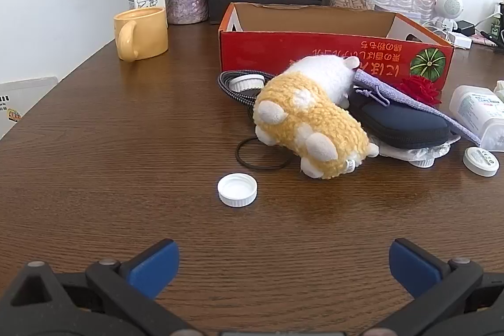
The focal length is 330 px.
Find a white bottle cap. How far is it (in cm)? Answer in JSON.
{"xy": [236, 190], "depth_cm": 24.6}
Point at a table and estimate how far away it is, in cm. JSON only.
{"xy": [87, 130], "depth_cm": 32.4}
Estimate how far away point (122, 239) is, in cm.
21.1
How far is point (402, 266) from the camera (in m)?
0.118
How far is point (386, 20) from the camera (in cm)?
59.4
